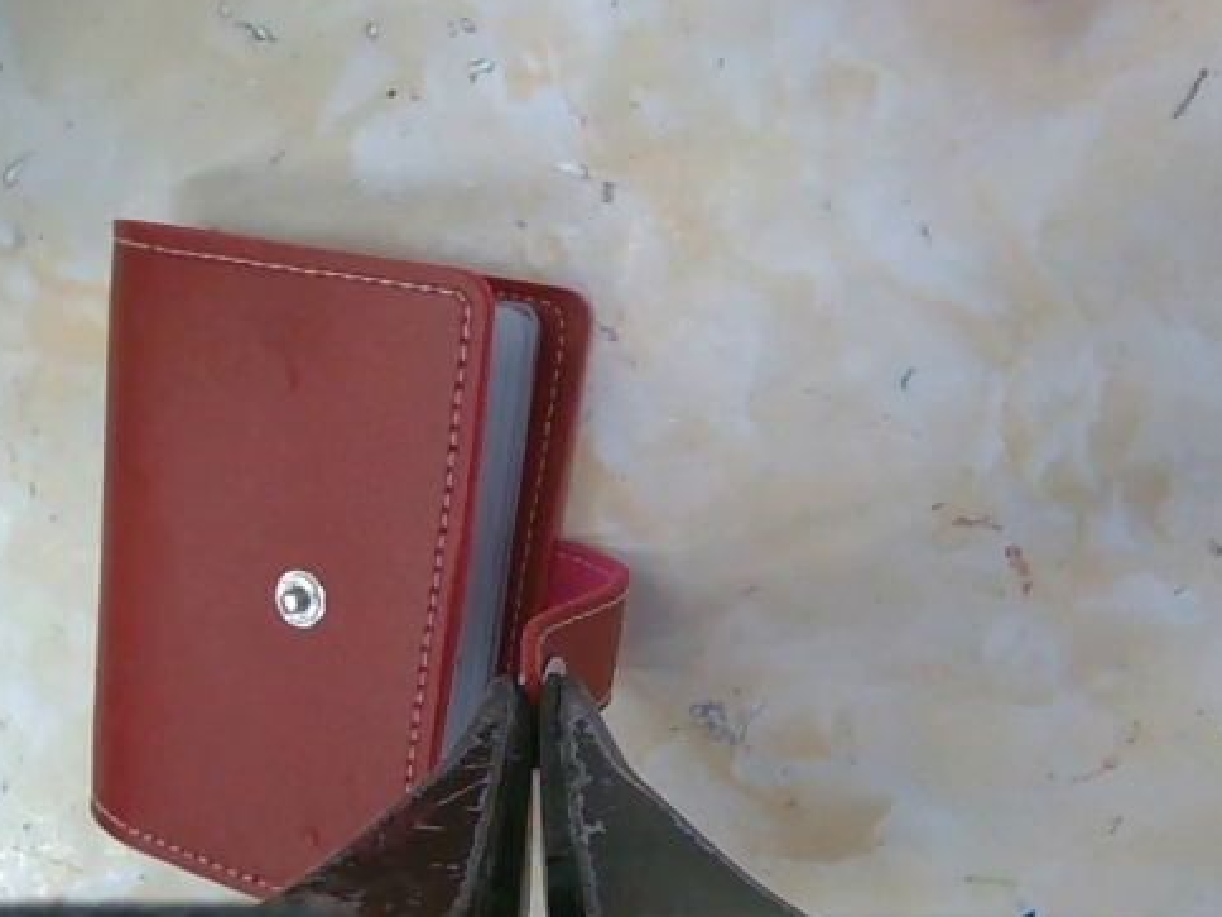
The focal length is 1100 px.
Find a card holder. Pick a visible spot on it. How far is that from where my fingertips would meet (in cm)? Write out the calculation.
Where the fingertips would meet: pixel (539, 702), depth ≈ 14.9 cm
Card holder: pixel (296, 354), depth ≈ 15.8 cm
Ahead = object depth − fingertip depth = 15.8 − 14.9 = 0.9 cm
Right of the fingertips ≈ -3.5 cm
Down from the fingertips ≈ -4.9 cm
Total distance = √(ahead² + right² + down²) = √(0.9² + (-3.5)² + (-4.9)²) = 6.1 cm
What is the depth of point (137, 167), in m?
0.189
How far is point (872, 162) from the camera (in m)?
0.165
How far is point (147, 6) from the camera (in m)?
0.182
